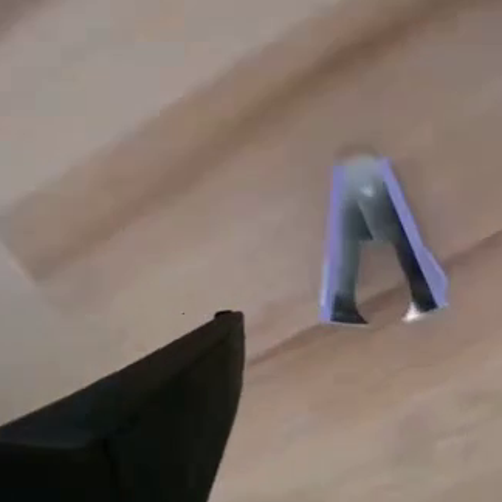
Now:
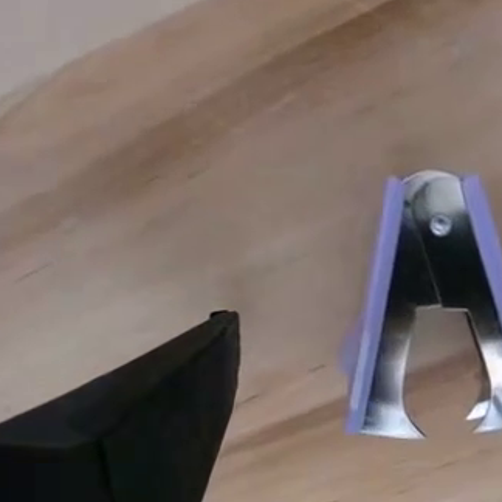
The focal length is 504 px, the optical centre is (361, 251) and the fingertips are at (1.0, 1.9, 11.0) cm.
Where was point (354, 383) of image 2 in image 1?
[322, 290]
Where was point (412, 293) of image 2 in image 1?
[357, 233]
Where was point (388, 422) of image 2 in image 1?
[348, 315]
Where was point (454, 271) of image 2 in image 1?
[380, 218]
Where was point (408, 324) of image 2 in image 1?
[357, 252]
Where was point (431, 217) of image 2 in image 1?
[362, 186]
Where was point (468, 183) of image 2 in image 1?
[382, 163]
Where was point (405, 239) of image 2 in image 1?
[347, 200]
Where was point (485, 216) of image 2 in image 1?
[394, 182]
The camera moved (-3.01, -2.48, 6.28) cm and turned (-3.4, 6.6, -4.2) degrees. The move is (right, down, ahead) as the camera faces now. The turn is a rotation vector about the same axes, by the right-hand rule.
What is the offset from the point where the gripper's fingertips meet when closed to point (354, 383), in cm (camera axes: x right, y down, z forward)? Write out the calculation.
Same point in image 1: (322, 290)
Lens distortion: small
Corrected for the turn = (322, 290) rotated by (3.4, -6.6, 4.2) degrees = (261, 255)
Disparity in y = 255 - 383 = -128 px
Pixels from centre = 255 - 251 = 4 px
Depth = (focal length * move down - pixels from centre * move ahead) / disparity = (504 * (-2.48) - 4 * 6.28) / (-128) = (-1249.92 - 25.12) / (-128) = -1275.04 / (-128) = 10.0 cm
Right of the camera = (x - centre x) * depth / focal length = (354 - 361) * 10.0 / 504 = -0.1 cm
Down from the camera = (y - centre y) * depth / focal length = (383 - 251) * 10.0 / 504 = 2.6 cm
Offset = (right, down, depth) - fingertips = (-0.1, 2.6, 10.0) - (1.0, 1.9, 11.0) = (-1.1, 0.7, -1.0) cm
Between the fingers? yes
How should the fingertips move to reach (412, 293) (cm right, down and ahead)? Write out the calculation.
Same point in image 1: (357, 233)
Lens distortion: small
Corrected for the turn = (357, 233) rotated by (3.4, -6.6, 4.2) degrees = (301, 200)
Disparity in x = 301 - 412 = -111 px
Pixels from centre = 301 - 361 = -60 px
Depth = (focal length * move right - pixels from centre * move ahead) / disparity = (504 * (-3.01) - (-60) * 6.28) / (-111) = (-1517.04 - (-376.8)) / (-111) = -1140.24 / (-111) = 10.3 cm
Right of the camera = (x - centre x) * depth / focal length = (412 - 361) * 10.3 / 504 = 1.0 cm
Down from the camera = (y - centre y) * depth / focal length = (293 - 251) * 10.3 / 504 = 0.9 cm
Offset = (right, down, depth) - fingertips = (1.0, 0.9, 10.3) - (1.0, 1.9, 11.0) = (0.0, -1.0, -0.7) cm
Between the fingers? maybe
